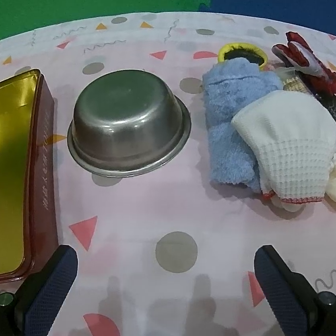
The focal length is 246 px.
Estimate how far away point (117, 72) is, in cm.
23.3
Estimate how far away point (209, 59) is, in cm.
31.2
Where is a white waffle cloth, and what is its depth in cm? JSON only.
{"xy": [286, 146], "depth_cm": 15.8}
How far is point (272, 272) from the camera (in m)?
0.09
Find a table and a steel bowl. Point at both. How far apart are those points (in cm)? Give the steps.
Table: pixel (151, 212), depth ≈ 19.7 cm
Steel bowl: pixel (130, 130), depth ≈ 20.0 cm
Gap in the image plane ≈ 7.1 cm
Depth gap = 20.0 − 19.7 = 0.3 cm
Distance = √(gap in the image plane² + depth gap²) = √(7.1² + 0.3²) = 7.1 cm
